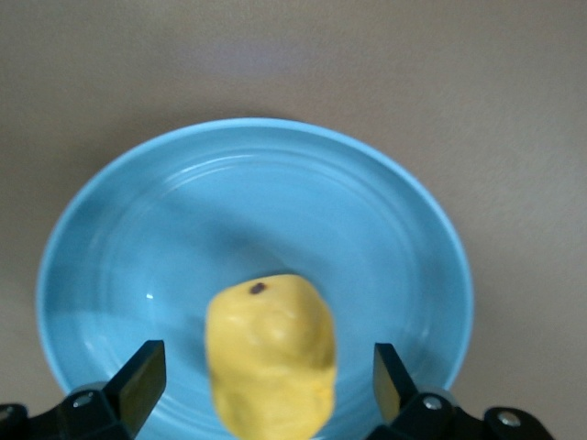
| the yellow potato distance from fingertips | 2.3 cm |
